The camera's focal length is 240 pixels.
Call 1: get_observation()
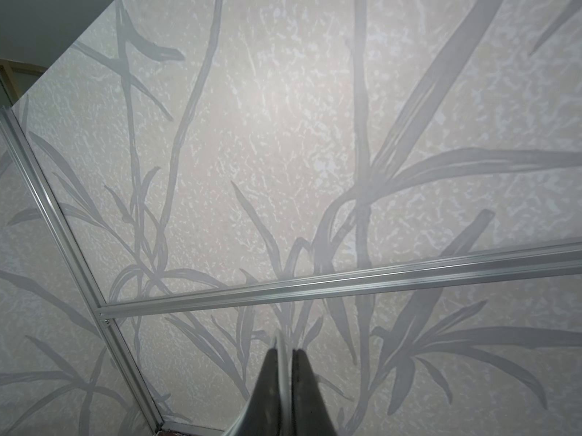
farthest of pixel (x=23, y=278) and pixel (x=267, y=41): pixel (x=23, y=278)
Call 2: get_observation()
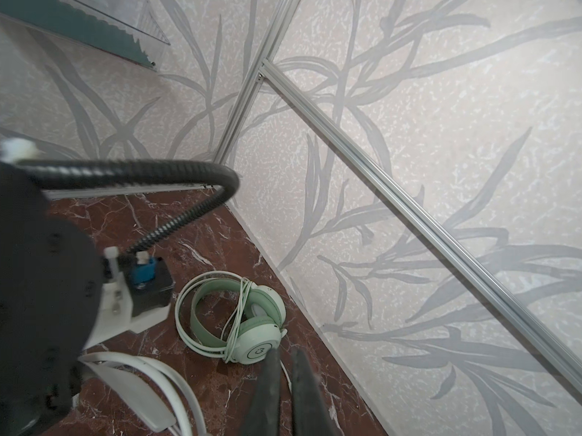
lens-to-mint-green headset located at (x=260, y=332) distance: 0.458m
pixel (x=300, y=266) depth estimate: 0.721m
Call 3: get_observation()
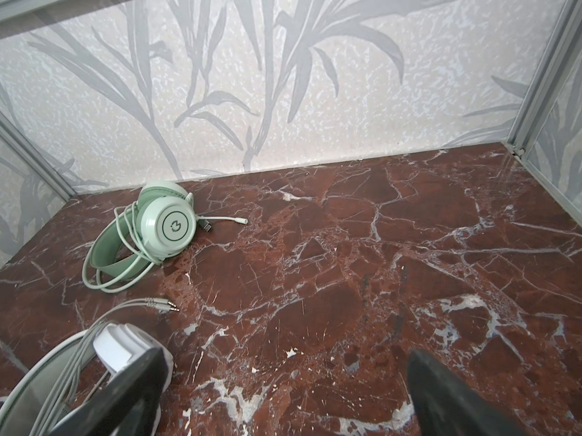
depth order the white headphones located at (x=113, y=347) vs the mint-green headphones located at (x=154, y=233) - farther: the mint-green headphones
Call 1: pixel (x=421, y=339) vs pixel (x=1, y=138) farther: pixel (x=1, y=138)
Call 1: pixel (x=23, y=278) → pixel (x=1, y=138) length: 0.337m
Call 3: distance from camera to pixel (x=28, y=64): 0.522m
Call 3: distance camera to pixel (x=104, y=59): 0.506m
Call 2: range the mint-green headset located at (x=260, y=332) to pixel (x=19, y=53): 0.603m
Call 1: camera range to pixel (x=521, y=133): 0.313m
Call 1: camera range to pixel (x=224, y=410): 0.664m
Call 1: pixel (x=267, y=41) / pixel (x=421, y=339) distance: 0.518m
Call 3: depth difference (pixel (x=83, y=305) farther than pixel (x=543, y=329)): 0.144m
